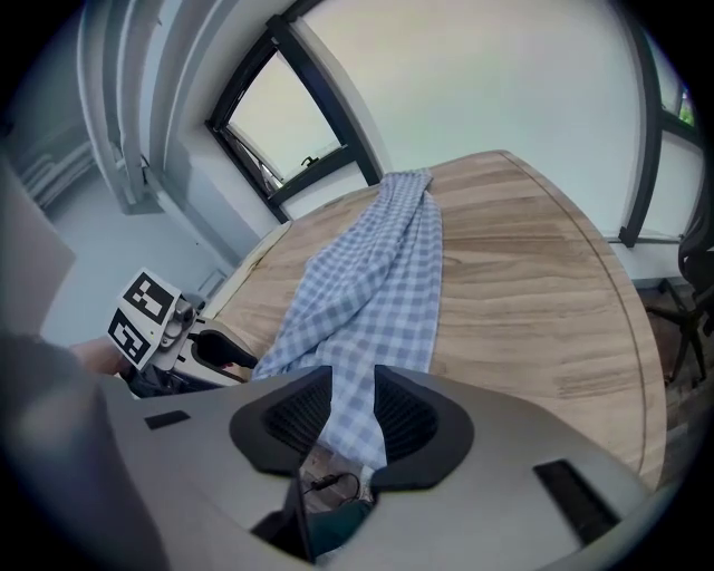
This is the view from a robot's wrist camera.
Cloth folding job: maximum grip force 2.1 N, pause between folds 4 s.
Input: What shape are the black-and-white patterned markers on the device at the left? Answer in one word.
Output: Square
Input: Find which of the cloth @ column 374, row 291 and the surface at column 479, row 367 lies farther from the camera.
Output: I'd go with the cloth @ column 374, row 291.
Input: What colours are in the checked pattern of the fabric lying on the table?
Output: The checked fabric is blue and white.
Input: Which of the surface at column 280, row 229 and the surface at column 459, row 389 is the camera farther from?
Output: The surface at column 280, row 229 lies farther out.
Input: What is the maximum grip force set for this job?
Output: 2.1 N
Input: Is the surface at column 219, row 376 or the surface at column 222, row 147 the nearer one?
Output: The nearer one is the surface at column 219, row 376.
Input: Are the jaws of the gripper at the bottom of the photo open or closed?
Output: Slightly open
